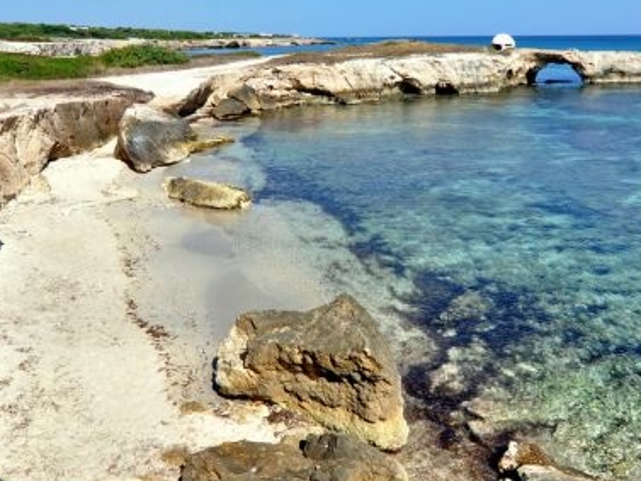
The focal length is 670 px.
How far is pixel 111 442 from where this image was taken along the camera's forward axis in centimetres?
1015

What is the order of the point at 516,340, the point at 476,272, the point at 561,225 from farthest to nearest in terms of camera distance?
the point at 561,225
the point at 476,272
the point at 516,340

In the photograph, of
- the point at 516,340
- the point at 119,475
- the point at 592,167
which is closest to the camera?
the point at 119,475

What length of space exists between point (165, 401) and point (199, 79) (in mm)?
41196

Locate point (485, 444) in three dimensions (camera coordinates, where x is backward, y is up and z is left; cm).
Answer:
(-1017, -317, -257)

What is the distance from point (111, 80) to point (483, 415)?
1620 inches

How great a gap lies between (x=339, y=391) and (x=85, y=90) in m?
31.3

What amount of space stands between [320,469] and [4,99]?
27.5 m

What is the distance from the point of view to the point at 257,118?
4605cm

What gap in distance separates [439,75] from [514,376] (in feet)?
155

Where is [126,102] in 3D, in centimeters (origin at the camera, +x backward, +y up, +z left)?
(-3541, 705, 976)

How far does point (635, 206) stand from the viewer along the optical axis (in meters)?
22.7

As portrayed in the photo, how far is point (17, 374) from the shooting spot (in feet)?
39.2

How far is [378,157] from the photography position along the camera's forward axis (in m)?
32.4

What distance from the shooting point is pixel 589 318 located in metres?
14.1

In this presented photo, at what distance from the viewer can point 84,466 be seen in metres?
9.64

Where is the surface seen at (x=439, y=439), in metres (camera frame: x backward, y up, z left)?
(-10.34, -3.12, -1.88)

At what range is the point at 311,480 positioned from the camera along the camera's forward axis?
881cm

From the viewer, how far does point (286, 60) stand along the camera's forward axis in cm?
5702

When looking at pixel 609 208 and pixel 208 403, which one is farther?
pixel 609 208

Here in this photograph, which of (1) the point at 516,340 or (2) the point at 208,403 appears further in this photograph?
(1) the point at 516,340

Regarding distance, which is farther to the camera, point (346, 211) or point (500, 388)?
point (346, 211)

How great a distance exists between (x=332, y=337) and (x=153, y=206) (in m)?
14.0
